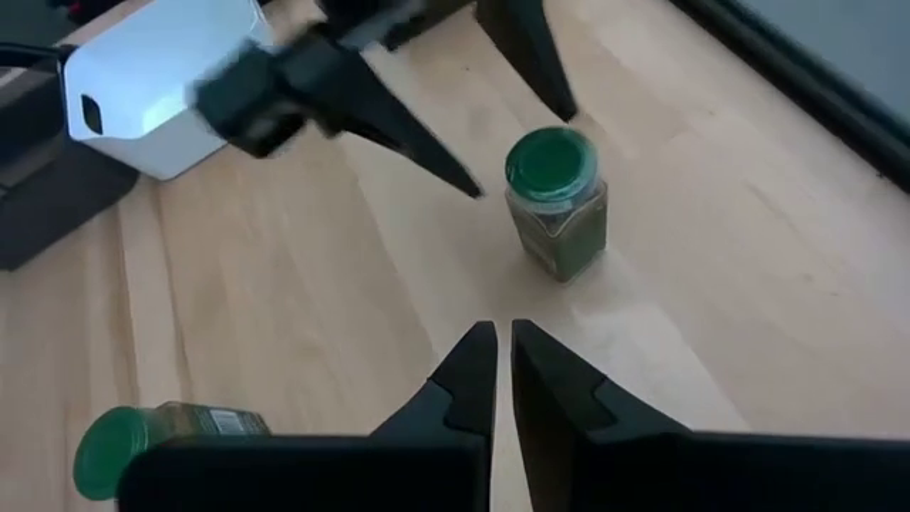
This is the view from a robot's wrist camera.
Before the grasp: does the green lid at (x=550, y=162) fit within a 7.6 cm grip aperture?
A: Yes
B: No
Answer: A
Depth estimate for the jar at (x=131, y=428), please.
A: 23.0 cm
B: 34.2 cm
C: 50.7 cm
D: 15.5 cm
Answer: A
